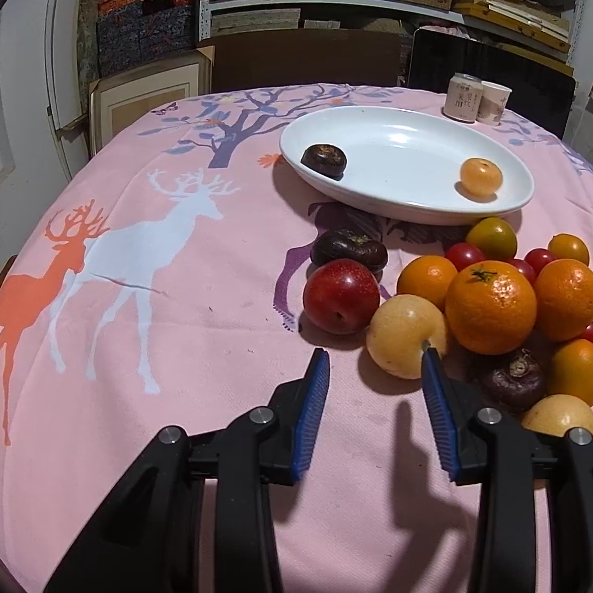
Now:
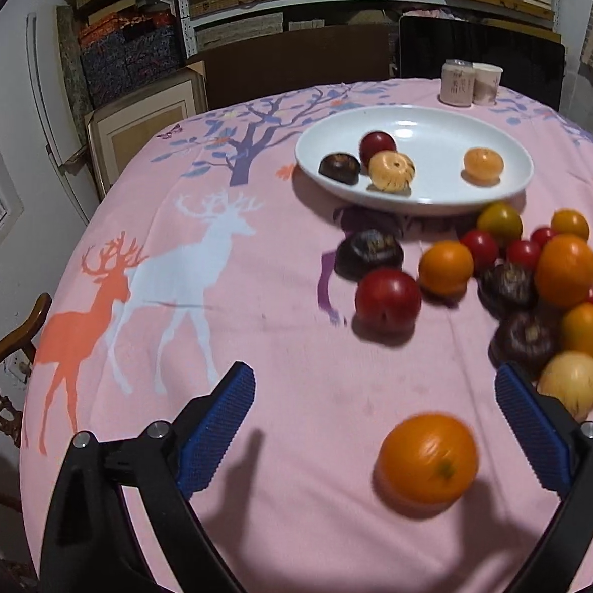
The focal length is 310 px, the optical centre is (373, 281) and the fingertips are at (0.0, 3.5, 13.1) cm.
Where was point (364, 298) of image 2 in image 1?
[313, 292]
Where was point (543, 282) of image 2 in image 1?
[536, 308]
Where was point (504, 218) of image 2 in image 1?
[497, 233]
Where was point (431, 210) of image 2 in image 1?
[416, 215]
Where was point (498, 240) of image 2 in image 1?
[488, 257]
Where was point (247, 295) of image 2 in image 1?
[198, 283]
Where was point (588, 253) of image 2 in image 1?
[590, 280]
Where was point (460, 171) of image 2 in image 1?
[455, 182]
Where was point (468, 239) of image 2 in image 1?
[455, 253]
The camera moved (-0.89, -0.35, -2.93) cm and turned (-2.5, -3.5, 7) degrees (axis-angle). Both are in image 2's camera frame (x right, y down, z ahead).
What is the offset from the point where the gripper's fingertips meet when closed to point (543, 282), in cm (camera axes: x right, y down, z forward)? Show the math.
In image 1: (536, 308)
Lens distortion: too large to triangulate
Depth by eye ≈ 16.8 cm
Right of the camera ≈ 10.3 cm
Down from the camera ≈ 0.0 cm
Offset = (right, down, depth) − fingertips = (10.3, 0.0, 16.8) − (0.0, 3.5, 13.1) = (10.3, -3.5, 3.7) cm
Is that point where the fingertips would close? no
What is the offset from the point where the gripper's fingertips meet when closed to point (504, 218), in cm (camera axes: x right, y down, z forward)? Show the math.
In image 1: (497, 233)
Lens distortion: too large to triangulate
Depth by eye ≈ 22.3 cm
Right of the camera ≈ 10.1 cm
Down from the camera ≈ -4.9 cm
Offset = (right, down, depth) − fingertips = (10.1, -4.9, 22.3) − (0.0, 3.5, 13.1) = (10.1, -8.4, 9.2) cm
Is that point where the fingertips would close? no
